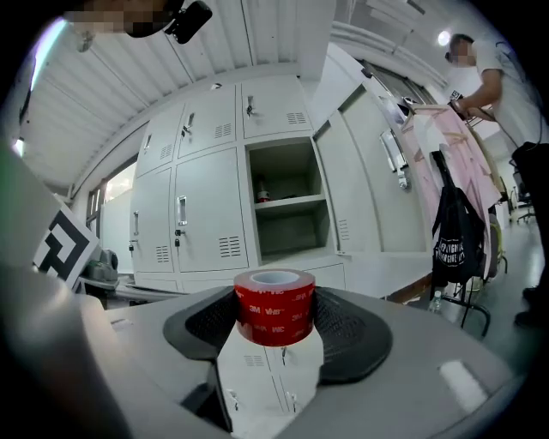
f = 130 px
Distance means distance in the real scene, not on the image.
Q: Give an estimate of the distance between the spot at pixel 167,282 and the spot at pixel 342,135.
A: Around 75.2cm
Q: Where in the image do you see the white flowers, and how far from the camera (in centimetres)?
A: White flowers not found
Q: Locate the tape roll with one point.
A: 275,306
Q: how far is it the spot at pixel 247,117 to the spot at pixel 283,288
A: Around 59.1cm
